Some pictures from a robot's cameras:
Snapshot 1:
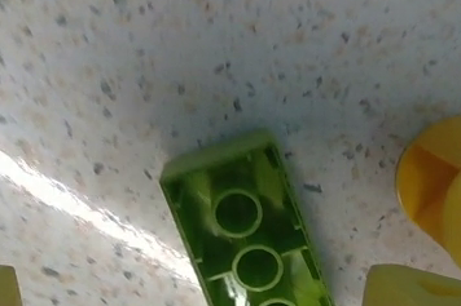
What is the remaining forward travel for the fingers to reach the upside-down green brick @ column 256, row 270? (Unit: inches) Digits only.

1.3

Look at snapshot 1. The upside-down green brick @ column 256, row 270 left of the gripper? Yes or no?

No.

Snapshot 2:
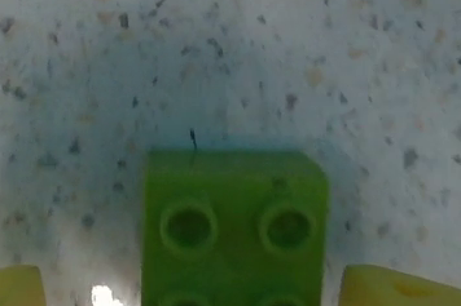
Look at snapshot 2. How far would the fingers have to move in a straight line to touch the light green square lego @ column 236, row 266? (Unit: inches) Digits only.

0.5

